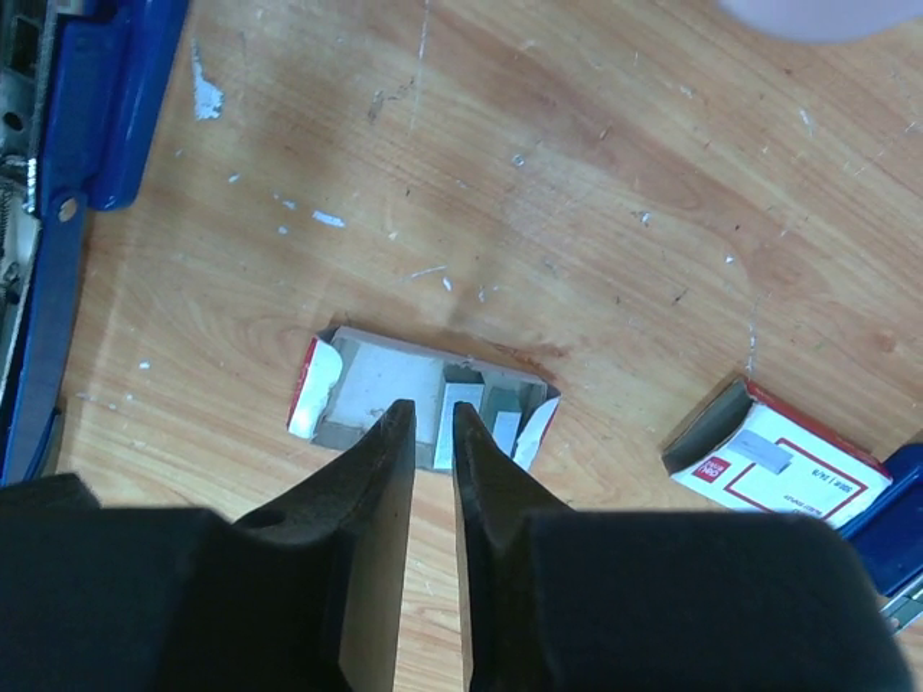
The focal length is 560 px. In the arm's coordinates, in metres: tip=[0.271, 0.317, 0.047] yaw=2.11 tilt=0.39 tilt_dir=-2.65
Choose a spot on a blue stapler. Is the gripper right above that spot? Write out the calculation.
Blue stapler: pixel (88, 64)
Spot straight below the gripper: (434, 364)
Offset right in the image ≈ -0.072 m
Offset up in the image ≈ 0.084 m
Image right, in the arm's axes = (cos(yaw), sin(yaw)) = (cos(2.11), sin(2.11)) = (-0.513, 0.858)
Image up, in the arm's axes = (-sin(yaw), cos(yaw)) = (-0.858, -0.513)
Move = offset right * image right + offset up * image up = -0.072 * (-0.513, 0.858) + 0.084 * (-0.858, -0.513) = (-0.035, -0.105) m
Target = tip + move = (0.271, 0.317) + (-0.035, -0.105) = (0.236, 0.212) m
Distance to move = sqrt((-0.035)^2 + (-0.105)^2) = 0.111 m
Lined up (within 0.02 m)? 0.111 >= 0.02, so no
